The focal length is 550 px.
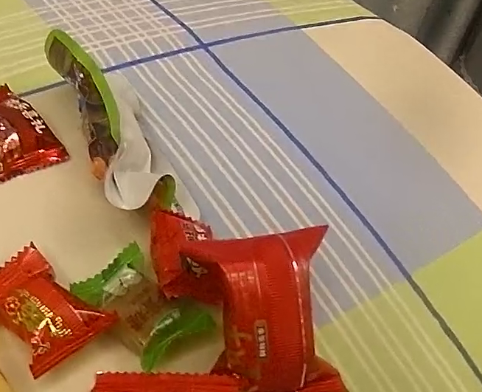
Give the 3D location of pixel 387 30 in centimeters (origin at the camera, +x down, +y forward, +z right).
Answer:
(-12.5, 39.0, 11.1)

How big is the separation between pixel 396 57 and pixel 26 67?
0.238m

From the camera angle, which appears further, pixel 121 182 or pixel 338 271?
pixel 338 271

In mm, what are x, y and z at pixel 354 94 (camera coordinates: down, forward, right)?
(-61, 318, 67)

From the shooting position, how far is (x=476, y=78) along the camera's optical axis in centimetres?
122.1

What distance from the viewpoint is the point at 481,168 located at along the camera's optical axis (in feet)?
0.994

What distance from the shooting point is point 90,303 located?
0.175m

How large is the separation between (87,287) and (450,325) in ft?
0.493

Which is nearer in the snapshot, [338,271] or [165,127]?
[338,271]

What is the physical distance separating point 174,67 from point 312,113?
7.8cm

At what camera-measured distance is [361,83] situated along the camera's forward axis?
32.8 centimetres

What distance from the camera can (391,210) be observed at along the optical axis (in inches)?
10.19

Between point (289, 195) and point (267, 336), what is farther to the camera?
point (289, 195)

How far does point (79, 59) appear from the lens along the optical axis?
0.231 metres

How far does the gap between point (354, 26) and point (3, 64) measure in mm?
238

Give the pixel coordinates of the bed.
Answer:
[422,240]

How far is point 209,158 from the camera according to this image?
0.829 ft

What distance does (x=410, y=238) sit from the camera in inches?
9.82
